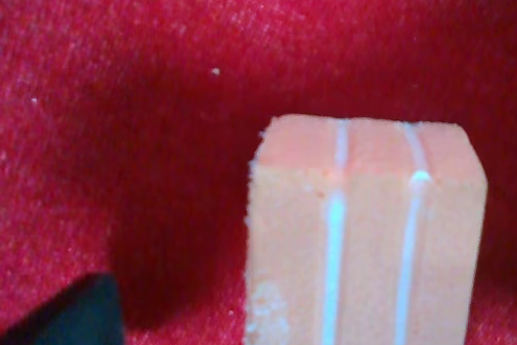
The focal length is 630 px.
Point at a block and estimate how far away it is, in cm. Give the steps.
Position in the image: (368, 206)
Edges: (248, 256), (474, 267)
Size in the image = √((474 − 248)² + (267 − 256)²) = 226 px
True size ≈ 3.5 cm
Depth = focal length × true size / size in the image = 630 × 3.5 / 226 = 9.8 cm
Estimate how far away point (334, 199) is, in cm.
9.4
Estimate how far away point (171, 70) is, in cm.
11.5
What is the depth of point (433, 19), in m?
0.111
